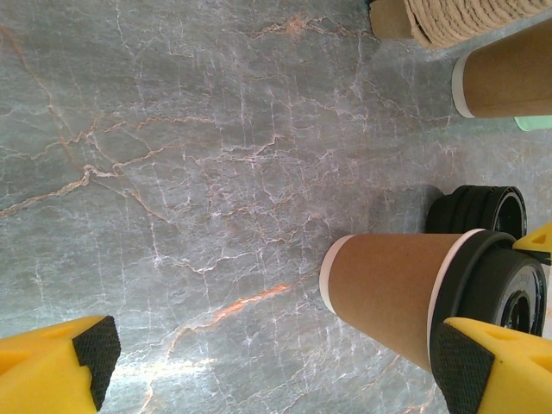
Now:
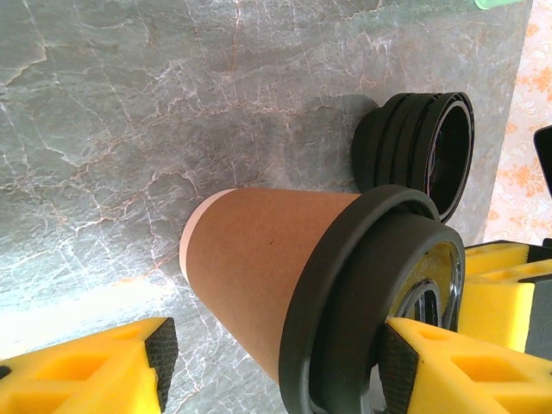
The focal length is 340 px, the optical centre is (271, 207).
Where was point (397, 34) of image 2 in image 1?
[459, 144]
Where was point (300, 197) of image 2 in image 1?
[413, 235]
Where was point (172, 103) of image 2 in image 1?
[324, 174]
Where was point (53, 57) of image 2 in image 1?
[277, 142]
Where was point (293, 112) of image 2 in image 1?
[390, 190]
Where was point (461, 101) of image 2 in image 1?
[514, 193]
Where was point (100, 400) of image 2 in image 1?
on the gripper
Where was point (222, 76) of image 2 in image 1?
[352, 161]
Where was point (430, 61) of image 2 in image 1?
[485, 165]
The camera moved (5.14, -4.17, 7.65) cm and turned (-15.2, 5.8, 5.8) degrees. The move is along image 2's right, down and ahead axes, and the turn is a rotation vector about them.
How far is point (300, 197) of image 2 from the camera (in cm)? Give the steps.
In image 1: (413, 235)
Lens distortion: small
Corrected for the turn = (413, 235) rotated by (15.2, -5.8, -5.8) degrees = (374, 132)
Shift in x = 374 − 300 = 74 px
Pixels from centre = 374 − 271 = 103 px
Depth = (focal length × move right − pixels from centre × move ahead) ÷ shift = (340 × 5.14 − 103 × 7.65) ÷ 74 = (1747.6 − 787.95) ÷ 74 = 959.65 ÷ 74 = 13.0 cm
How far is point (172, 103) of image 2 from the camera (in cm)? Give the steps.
In image 1: (324, 174)
Lens distortion: small
Corrected for the turn = (324, 174) rotated by (15.2, -5.8, -5.8) degrees = (283, 75)
Shift in x = 283 − 172 = 111 px
Pixels from centre = 283 − 271 = 12 px
Depth = (focal length × move right − pixels from centre × move ahead) ÷ shift = (340 × 5.14 − 12 × 7.65) ÷ 111 = (1747.6 − 91.8) ÷ 111 = 1655.8 ÷ 111 = 14.9 cm
